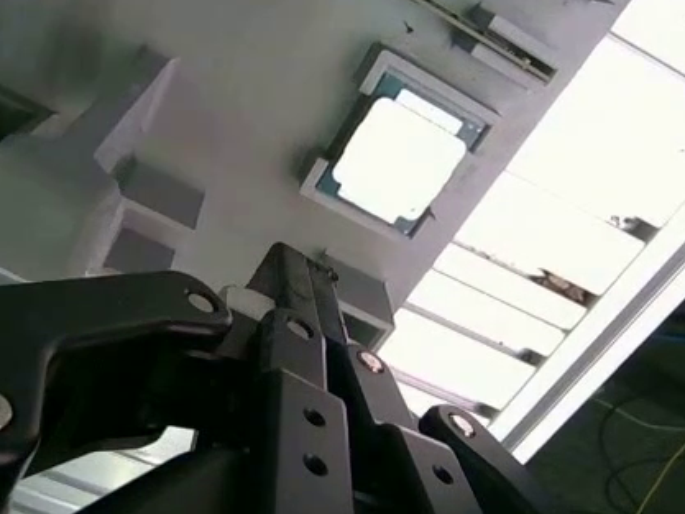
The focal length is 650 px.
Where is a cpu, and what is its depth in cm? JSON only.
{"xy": [401, 156], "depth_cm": 25.8}
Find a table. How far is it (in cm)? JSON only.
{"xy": [644, 142], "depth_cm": 27.3}
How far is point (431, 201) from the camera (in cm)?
27.0
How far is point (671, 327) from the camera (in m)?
1.161
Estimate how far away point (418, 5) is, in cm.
24.4
